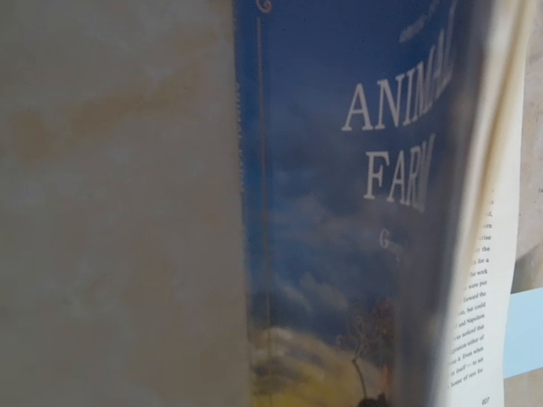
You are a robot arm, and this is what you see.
How far from the spot at pixel column 196, row 269 is the sticky note @ column 542, row 325?
a. 12.2 cm
b. 22.0 cm
c. 6.8 cm
=> b
Depth of the spot at pixel column 134, row 230 from the viewer?
a. 7.1 cm
b. 12.9 cm
=> b
Please report the distance between the lens and the sticky note @ column 542, row 325.
a. 22.0 cm
b. 10.2 cm
c. 47.4 cm
d. 102.3 cm
=> a
What's the distance between the spot at pixel column 164, row 228 and the spot at pixel column 134, row 396?
a. 5.1 cm
b. 7.7 cm
c. 3.3 cm
d. 2.2 cm
=> a
i need the depth for the spot at pixel column 196, row 269
a. 13.8 cm
b. 23.2 cm
c. 8.2 cm
d. 39.0 cm
=> a
how far away is the spot at pixel column 26, row 362 from the camera in this shot
a. 4.0 cm
b. 22.5 cm
c. 7.1 cm
d. 12.6 cm
=> d
So how far away from us is the spot at pixel column 134, row 396 in this picture?
a. 6.7 cm
b. 13.9 cm
c. 28.8 cm
=> b
